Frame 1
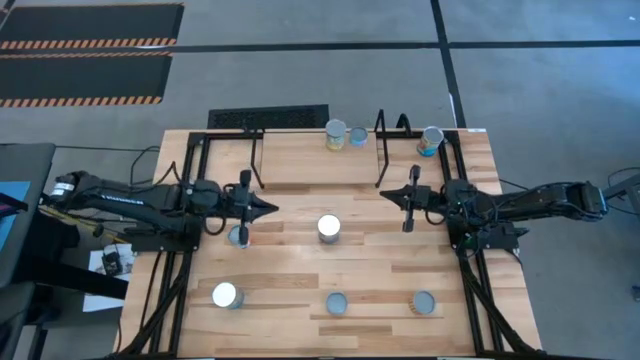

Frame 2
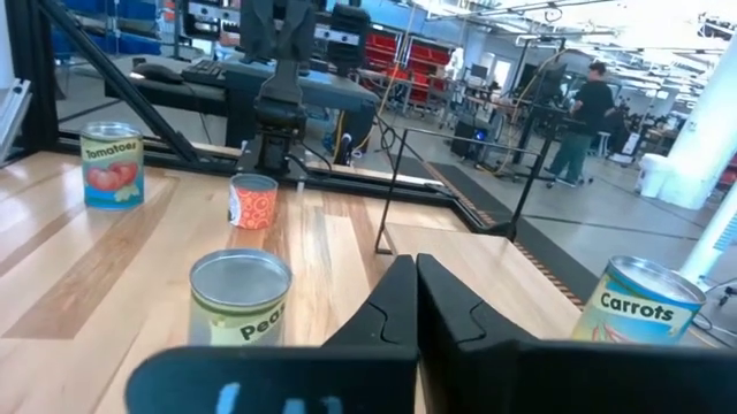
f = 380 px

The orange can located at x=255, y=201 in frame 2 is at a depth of 51 cm.
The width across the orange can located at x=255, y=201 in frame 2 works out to 6 cm.
